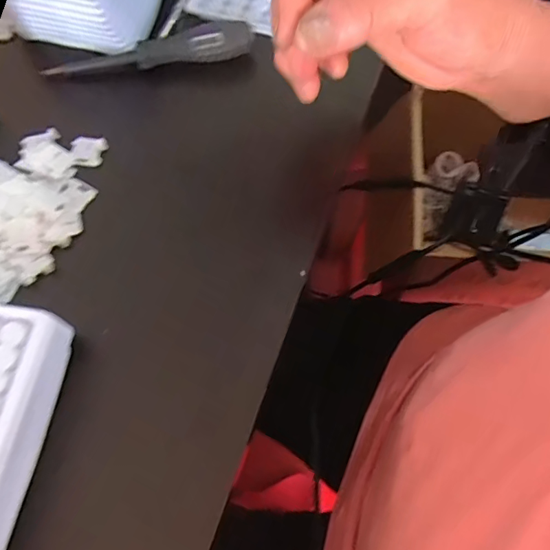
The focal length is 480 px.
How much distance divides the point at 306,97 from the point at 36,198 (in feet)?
0.553

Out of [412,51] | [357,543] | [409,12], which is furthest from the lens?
[357,543]

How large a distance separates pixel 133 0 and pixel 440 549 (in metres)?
0.369

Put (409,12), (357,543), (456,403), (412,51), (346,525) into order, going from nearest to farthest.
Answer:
(409,12) < (412,51) < (456,403) < (357,543) < (346,525)

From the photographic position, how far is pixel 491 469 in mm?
217

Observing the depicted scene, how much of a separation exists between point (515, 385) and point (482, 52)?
0.156 metres

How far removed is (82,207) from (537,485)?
273 mm

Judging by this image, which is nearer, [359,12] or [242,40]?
[359,12]

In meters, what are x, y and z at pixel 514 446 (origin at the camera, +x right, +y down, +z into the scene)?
(0.104, 0.075, 0.210)

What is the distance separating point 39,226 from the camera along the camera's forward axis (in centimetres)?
27.9

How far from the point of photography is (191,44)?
1.055ft

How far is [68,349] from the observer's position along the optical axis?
9.97 inches

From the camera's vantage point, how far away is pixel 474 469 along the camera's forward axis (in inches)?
8.93

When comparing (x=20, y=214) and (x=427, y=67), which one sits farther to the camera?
(x=20, y=214)

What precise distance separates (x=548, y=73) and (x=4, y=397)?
1.029 feet

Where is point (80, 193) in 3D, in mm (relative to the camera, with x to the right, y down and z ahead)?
(-120, -50, 298)

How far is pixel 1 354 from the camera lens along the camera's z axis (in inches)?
8.94

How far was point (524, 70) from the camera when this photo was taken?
0.246 metres

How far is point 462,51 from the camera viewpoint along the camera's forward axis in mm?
224

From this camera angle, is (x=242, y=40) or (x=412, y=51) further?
(x=242, y=40)

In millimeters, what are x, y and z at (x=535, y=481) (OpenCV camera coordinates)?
(104, 83, 193)

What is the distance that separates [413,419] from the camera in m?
0.294

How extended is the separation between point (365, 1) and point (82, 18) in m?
0.206
